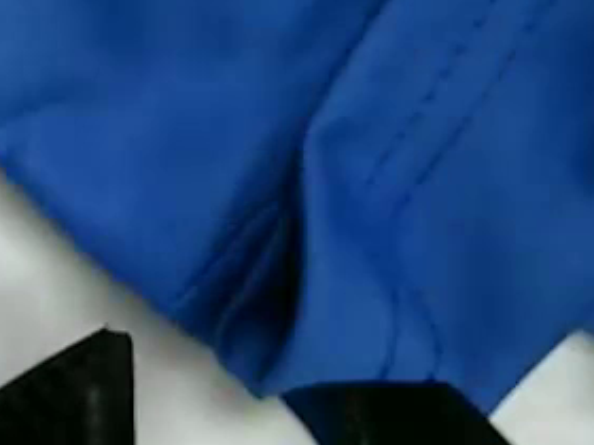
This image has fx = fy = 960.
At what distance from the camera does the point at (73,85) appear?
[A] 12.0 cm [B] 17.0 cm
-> A
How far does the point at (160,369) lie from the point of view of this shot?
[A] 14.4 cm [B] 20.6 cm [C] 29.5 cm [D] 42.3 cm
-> A
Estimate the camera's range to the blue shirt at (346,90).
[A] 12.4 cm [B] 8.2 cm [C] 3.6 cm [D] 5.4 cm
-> A
